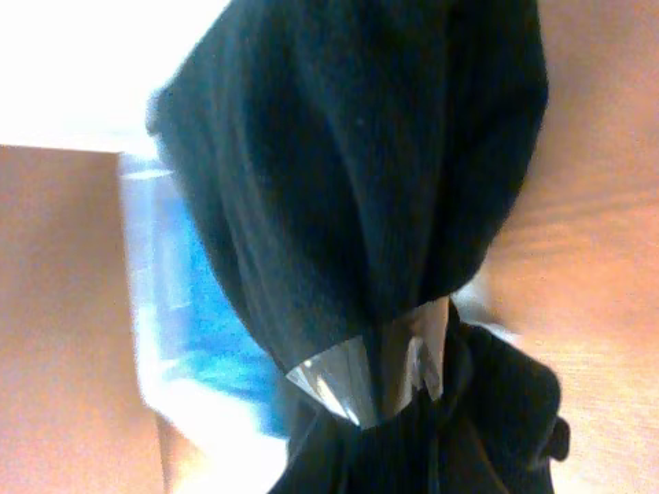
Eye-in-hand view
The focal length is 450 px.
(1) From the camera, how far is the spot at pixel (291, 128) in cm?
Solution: 8.3
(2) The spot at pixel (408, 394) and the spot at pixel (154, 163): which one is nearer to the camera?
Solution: spot at pixel (408, 394)
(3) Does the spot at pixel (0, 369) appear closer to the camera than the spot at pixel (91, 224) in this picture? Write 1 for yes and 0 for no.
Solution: 1
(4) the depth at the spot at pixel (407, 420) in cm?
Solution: 7.0
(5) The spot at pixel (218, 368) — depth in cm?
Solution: 41.2
